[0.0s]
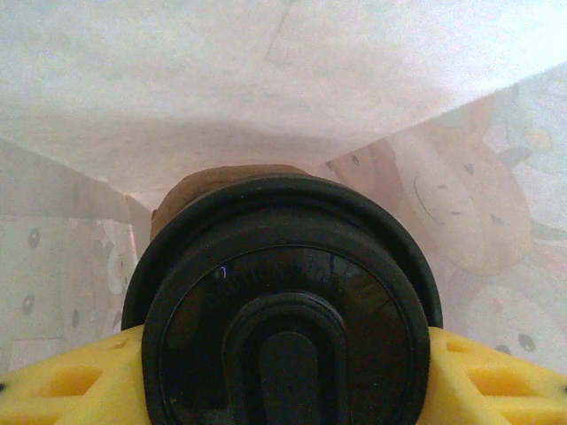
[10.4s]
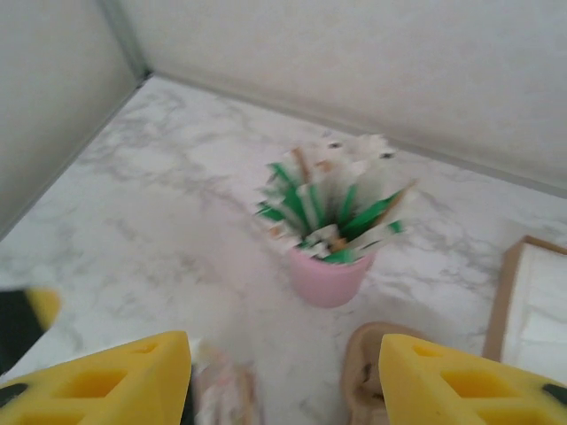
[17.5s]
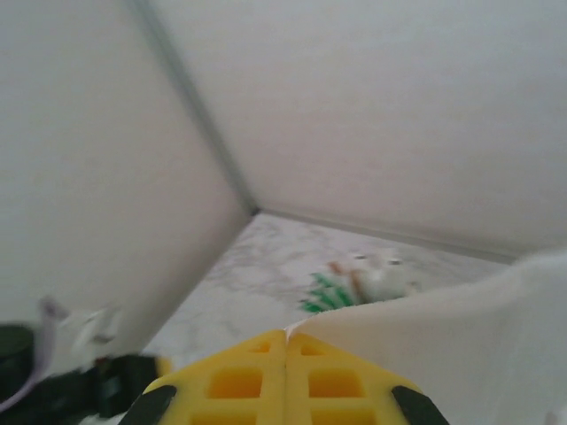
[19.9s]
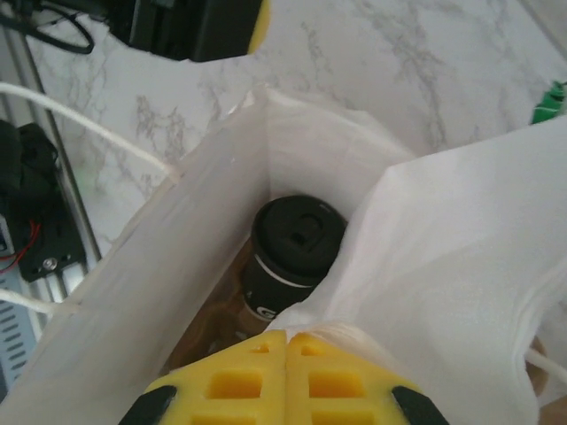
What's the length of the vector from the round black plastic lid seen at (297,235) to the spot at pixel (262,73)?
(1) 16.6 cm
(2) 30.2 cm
2

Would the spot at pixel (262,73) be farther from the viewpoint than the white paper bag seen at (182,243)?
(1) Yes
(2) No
1

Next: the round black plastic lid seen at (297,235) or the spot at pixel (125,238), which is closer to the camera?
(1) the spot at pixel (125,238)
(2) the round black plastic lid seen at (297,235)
1

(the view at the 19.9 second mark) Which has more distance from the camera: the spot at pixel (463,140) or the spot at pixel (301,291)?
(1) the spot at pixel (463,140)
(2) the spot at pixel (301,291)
1

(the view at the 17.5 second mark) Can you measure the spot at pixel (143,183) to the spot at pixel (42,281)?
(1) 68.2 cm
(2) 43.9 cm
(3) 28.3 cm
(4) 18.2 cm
3

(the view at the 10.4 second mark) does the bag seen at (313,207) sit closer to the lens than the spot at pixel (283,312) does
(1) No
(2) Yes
2

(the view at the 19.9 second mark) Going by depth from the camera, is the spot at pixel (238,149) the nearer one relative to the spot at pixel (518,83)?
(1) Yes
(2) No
1

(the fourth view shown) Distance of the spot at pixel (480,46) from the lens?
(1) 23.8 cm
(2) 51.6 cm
2

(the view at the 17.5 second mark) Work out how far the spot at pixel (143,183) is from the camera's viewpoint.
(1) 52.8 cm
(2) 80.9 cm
2

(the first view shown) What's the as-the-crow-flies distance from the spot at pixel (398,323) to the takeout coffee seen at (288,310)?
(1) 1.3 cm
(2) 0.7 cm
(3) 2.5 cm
3

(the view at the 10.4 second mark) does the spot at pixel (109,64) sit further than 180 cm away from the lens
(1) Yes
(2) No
2

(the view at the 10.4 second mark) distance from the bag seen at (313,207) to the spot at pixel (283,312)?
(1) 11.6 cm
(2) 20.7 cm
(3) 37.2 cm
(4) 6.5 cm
2

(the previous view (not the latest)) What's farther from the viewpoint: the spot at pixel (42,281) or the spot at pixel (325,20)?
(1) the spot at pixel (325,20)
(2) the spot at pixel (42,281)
2

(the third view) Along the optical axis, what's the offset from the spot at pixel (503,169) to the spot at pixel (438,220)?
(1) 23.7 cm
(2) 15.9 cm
2

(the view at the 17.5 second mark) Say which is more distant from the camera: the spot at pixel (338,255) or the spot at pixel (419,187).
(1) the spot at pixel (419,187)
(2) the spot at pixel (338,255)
2

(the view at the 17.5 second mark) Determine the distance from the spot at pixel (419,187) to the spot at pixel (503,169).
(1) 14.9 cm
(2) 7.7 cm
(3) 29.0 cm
1

